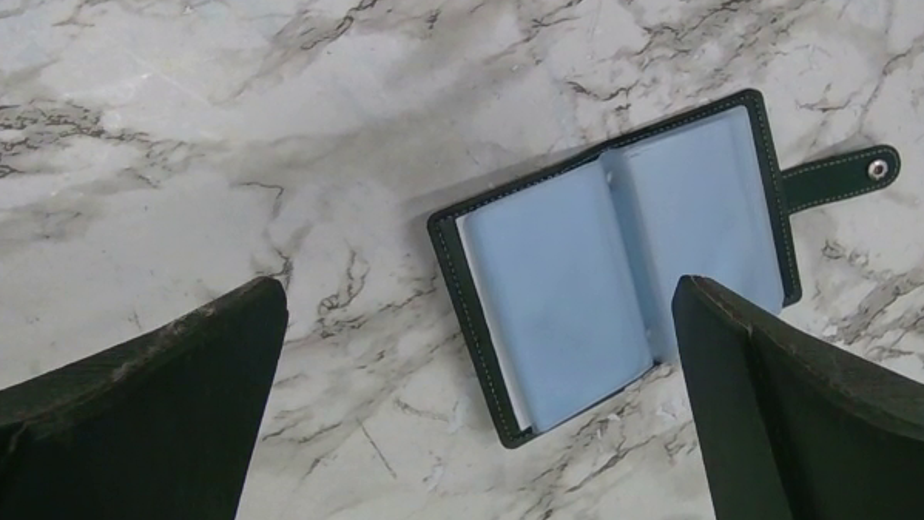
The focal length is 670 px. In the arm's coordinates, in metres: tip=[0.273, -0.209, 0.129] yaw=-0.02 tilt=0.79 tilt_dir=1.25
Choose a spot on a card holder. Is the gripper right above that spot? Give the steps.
Card holder: pixel (569, 246)
Where the gripper would land: (408, 220)
Gap right in the image ≈ 0.060 m
Gap up in the image ≈ -0.011 m
Image right, in the arm's axes = (cos(yaw), sin(yaw)) = (cos(-0.02), sin(-0.02)) = (1.000, -0.020)
Image up, in the arm's axes = (-sin(yaw), cos(yaw)) = (0.020, 1.000)
Move = gap right × image right + gap up × image up = 0.060 × (1.000, -0.020) + (-0.011) × (0.020, 1.000) = (0.060, -0.012) m
New position = tip + move = (0.273, -0.209) + (0.060, -0.012) = (0.333, -0.221) m
Distance to move = √(0.060² + (-0.012)²) = 0.061 m
Lined up (within 0.02 m)? 0.061 ≥ 0.02, so no
